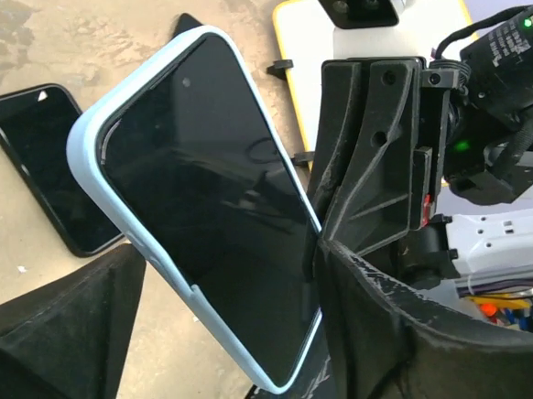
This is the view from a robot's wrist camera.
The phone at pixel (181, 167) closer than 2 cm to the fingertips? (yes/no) No
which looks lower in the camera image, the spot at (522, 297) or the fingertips The spot at (522, 297)
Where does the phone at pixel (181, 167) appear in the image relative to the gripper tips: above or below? Above
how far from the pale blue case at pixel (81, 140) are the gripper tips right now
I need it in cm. 6.9 cm
